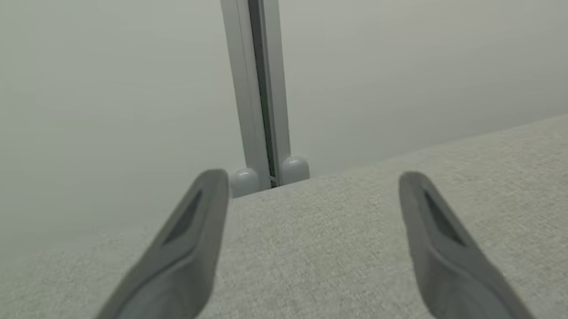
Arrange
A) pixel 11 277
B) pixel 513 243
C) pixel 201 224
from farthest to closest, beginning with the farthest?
pixel 11 277
pixel 513 243
pixel 201 224

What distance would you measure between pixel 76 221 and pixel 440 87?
520 millimetres

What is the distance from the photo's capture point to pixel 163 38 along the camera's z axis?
506mm

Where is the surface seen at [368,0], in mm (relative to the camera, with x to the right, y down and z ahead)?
(106, -201, 549)

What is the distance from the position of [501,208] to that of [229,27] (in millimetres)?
381

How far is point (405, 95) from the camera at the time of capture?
62.4 centimetres

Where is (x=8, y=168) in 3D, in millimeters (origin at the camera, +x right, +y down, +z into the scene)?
(-307, 9, 523)

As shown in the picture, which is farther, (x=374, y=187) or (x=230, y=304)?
(x=374, y=187)

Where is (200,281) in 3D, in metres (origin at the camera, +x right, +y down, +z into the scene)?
(-0.015, 0.022, 0.081)

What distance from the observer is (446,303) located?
75mm

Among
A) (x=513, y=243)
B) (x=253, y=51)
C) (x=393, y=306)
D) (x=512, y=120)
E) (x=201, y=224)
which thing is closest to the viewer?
(x=201, y=224)

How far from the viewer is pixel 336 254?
230 mm

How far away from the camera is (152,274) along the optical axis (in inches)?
2.92

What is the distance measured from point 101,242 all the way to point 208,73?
0.965 ft

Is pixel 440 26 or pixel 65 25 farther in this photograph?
pixel 440 26

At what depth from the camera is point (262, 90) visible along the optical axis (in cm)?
58.2

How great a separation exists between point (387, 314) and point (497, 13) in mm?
563

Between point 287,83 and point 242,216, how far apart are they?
32.0 centimetres

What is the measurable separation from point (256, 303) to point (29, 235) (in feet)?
1.520

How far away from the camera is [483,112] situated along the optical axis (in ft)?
2.209

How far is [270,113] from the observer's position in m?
0.593

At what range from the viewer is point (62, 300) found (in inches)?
9.28

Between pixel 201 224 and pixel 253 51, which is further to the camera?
pixel 253 51
